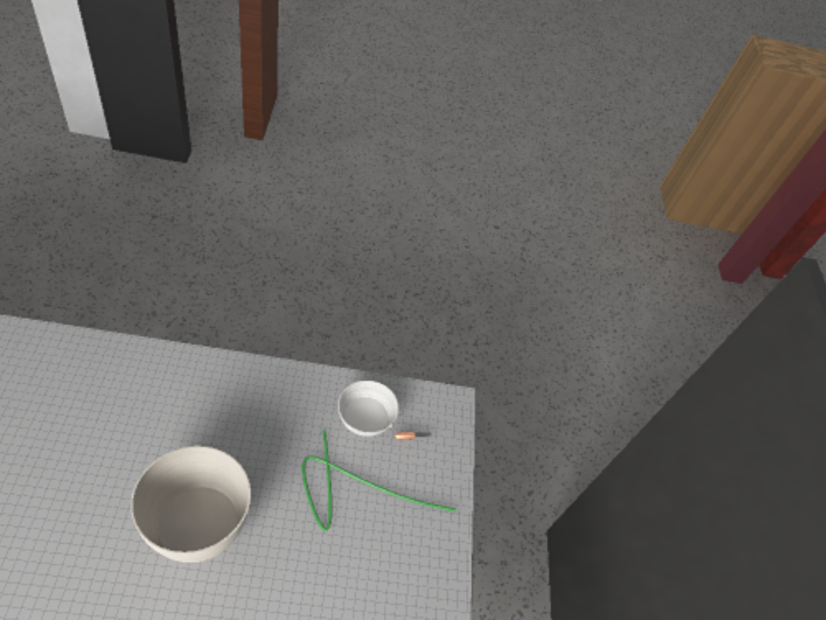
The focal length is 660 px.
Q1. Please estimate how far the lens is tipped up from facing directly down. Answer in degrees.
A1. about 40 deg

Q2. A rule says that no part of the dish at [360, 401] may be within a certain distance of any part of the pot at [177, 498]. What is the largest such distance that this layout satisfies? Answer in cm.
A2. about 19cm

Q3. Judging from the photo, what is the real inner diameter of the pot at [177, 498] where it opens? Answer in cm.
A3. about 15cm

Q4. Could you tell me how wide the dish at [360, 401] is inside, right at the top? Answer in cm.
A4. about 10cm

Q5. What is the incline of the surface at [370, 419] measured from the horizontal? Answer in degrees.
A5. about 0 deg

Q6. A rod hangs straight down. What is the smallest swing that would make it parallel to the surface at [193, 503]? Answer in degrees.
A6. about 90 deg

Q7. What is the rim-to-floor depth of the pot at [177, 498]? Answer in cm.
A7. about 9cm

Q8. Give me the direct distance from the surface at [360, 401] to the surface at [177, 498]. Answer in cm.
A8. about 32cm

